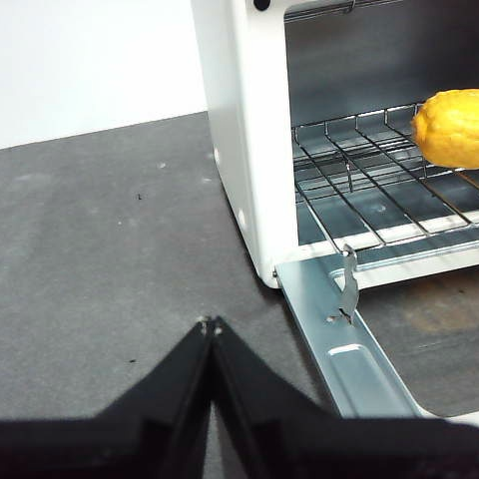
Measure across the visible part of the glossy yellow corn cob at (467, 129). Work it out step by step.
Real size ≈ 4.4 cm
Endpoints: (467, 90), (467, 168)
Apparent size = 168 − 90 = 78 px
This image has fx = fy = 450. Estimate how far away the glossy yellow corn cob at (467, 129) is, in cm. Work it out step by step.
Distance from the camera = focal length × real size ÷ apparent size = 450 × 4.4 ÷ 78 = 25.4 cm
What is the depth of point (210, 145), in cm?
58.8
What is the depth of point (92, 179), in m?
0.549
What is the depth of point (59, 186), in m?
0.546
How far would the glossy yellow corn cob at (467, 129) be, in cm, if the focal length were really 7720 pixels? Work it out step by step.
Distance from the camera = focal length × real size ÷ apparent size = 7720 × 4.4 ÷ 78 = 435.5 cm
